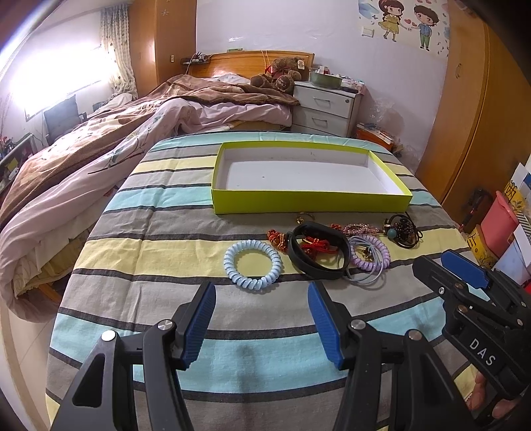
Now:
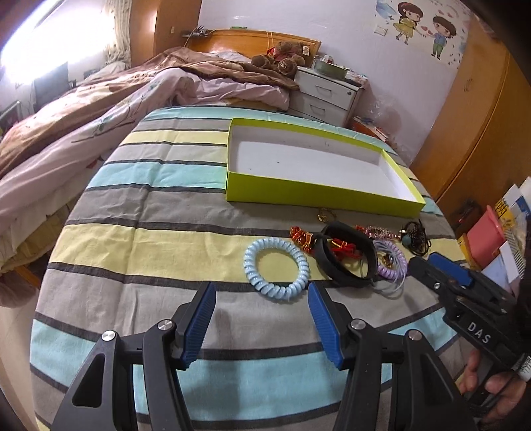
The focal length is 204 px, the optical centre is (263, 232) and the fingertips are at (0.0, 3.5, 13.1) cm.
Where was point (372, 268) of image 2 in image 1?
[347, 261]
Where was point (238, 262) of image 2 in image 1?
[220, 262]
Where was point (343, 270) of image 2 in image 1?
[315, 264]
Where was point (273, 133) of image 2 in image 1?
[261, 151]
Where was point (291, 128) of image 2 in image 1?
[278, 144]
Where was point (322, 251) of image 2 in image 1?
[291, 249]
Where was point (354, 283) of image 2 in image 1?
[327, 276]
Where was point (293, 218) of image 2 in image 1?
[273, 223]
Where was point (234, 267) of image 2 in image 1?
[217, 265]
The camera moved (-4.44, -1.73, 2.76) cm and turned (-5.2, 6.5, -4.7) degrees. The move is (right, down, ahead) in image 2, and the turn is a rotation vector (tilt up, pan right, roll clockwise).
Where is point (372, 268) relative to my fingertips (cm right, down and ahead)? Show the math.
In image 1: (347, 261)
Lens distortion: too large to triangulate
Depth ≈ 17.1 cm
Right of the camera ≈ 10.3 cm
Down from the camera ≈ 3.4 cm
Offset = (right, down, depth) - fingertips = (10.3, 3.4, 17.1) - (0.0, 3.5, 13.1) = (10.3, -0.1, 4.0) cm
Between the fingers? no
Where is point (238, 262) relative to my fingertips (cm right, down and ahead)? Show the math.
In image 1: (220, 262)
Lens distortion: small
With the camera's turn undone = (220, 262) rotated by (5.2, -6.5, 4.7) degrees = (194, 239)
Parallax in x = 194 - 238 = -44 px
Pixels from centre = 194 - 263 = -69 px
Depth = (focal length * move right - pixels from centre * move ahead) / parallax = (204 * (-4.44) - (-69) * 2.76) / (-44) = (-905.76 - (-190.44)) / (-44) = -715.32 / (-44) = 16.3 cm
Right of the camera = (x - centre x) * depth / focal length = (238 - 263) * 16.3 / 204 = -2.0 cm
Down from the camera = (y - centre y) * depth / focal length = (262 - 232) * 16.3 / 204 = 2.4 cm
Offset = (right, down, depth) - fingertips = (-2.0, 2.4, 16.3) - (0.0, 3.5, 13.1) = (-2.0, -1.1, 3.2) cm
Between the fingers? no
